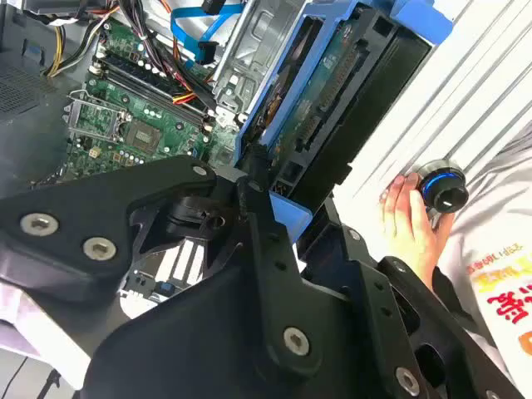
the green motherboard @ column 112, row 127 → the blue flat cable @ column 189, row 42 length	258 millimeters.
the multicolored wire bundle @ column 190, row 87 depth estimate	344 millimeters.
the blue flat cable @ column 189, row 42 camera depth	226 millimeters.
